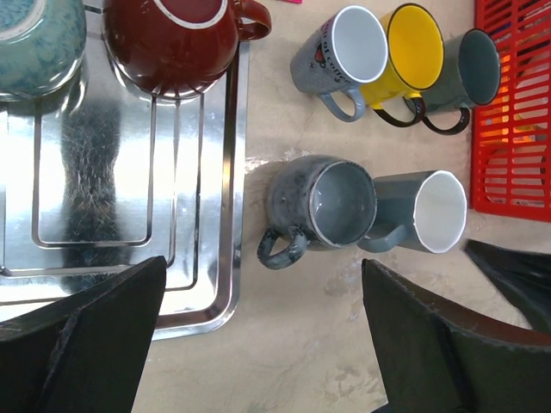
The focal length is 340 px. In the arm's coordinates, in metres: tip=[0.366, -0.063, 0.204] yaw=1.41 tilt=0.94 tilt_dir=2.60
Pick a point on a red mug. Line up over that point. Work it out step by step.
Red mug: pixel (173, 46)
Going straight down, the gripper lands at: (176, 235)
Error right in the picture ≈ -0.018 m
Error up in the picture ≈ 0.144 m
Picture right, in the arm's axes = (cos(yaw), sin(yaw)) = (cos(1.41), sin(1.41)) = (0.160, 0.987)
Picture up, in the arm's axes = (-sin(yaw), cos(yaw)) = (-0.987, 0.160)
Move = error right × picture right + error up × picture up = -0.018 × (0.160, 0.987) + 0.144 × (-0.987, 0.160) = (-0.145, 0.005) m
Goal = tip + move = (0.366, -0.063) + (-0.145, 0.005) = (0.221, -0.058) m
Distance to move = √((-0.145)² + 0.005²) = 0.145 m
Already lined up (within 0.02 m)? 0.145 ≥ 0.02, so no
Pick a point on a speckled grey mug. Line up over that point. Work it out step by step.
Speckled grey mug: pixel (322, 198)
Going straight down, the gripper lands at: (176, 235)
Error right in the picture ≈ 0.158 m
Error up in the picture ≈ 0.039 m
Picture right, in the arm's axes = (cos(yaw), sin(yaw)) = (cos(1.41), sin(1.41)) = (0.160, 0.987)
Picture up, in the arm's axes = (-sin(yaw), cos(yaw)) = (-0.987, 0.160)
Move = error right × picture right + error up × picture up = 0.158 × (0.160, 0.987) + 0.039 × (-0.987, 0.160) = (-0.013, 0.162) m
Goal = tip + move = (0.366, -0.063) + (-0.013, 0.162) = (0.353, 0.099) m
Distance to move = √((-0.013)² + 0.162²) = 0.163 m
Already lined up (within 0.02 m)? 0.163 ≥ 0.02, so no
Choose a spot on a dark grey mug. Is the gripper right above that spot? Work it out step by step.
Dark grey mug: pixel (477, 81)
Going straight down, the gripper lands at: (176, 235)
Error right in the picture ≈ 0.366 m
Error up in the picture ≈ 0.195 m
Picture right, in the arm's axes = (cos(yaw), sin(yaw)) = (cos(1.41), sin(1.41)) = (0.160, 0.987)
Picture up, in the arm's axes = (-sin(yaw), cos(yaw)) = (-0.987, 0.160)
Move = error right × picture right + error up × picture up = 0.366 × (0.160, 0.987) + 0.195 × (-0.987, 0.160) = (-0.134, 0.392) m
Goal = tip + move = (0.366, -0.063) + (-0.134, 0.392) = (0.232, 0.329) m
Distance to move = √((-0.134)² + 0.392²) = 0.414 m
Lined up (within 0.02 m)? 0.414 ≥ 0.02, so no
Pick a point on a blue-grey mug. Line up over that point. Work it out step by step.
Blue-grey mug: pixel (411, 206)
Going straight down, the gripper lands at: (176, 235)
Error right in the picture ≈ 0.194 m
Error up in the picture ≈ 0.028 m
Picture right, in the arm's axes = (cos(yaw), sin(yaw)) = (cos(1.41), sin(1.41)) = (0.160, 0.987)
Picture up, in the arm's axes = (-sin(yaw), cos(yaw)) = (-0.987, 0.160)
Move = error right × picture right + error up × picture up = 0.194 × (0.160, 0.987) + 0.028 × (-0.987, 0.160) = (0.003, 0.196) m
Goal = tip + move = (0.366, -0.063) + (0.003, 0.196) = (0.369, 0.133) m
Distance to move = √(0.003² + 0.196²) = 0.196 m
Already lined up (within 0.02 m)? 0.196 ≥ 0.02, so no
